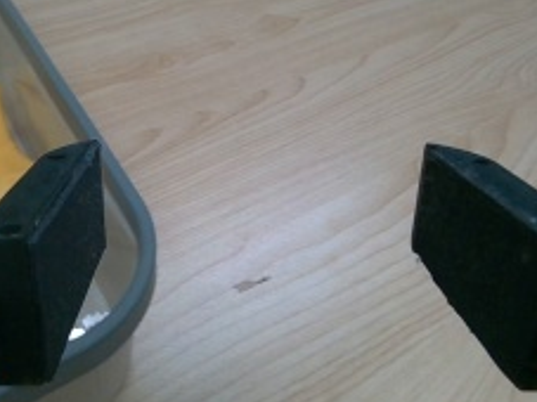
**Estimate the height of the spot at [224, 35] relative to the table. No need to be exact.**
Measured up from the table, the spot at [224, 35] is at 0cm.

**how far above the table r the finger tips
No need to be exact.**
To bring its tips level with the table, the hand must descend 14cm.

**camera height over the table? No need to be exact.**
The lens's height over the table is 23cm.

